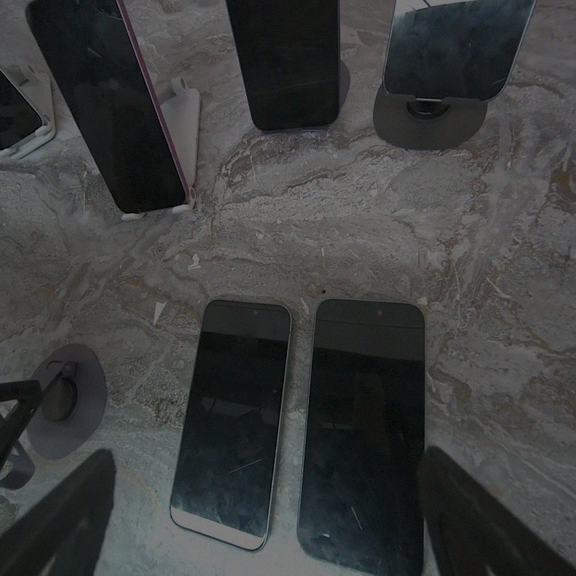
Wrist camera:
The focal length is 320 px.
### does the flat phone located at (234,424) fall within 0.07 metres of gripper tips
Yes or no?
No.

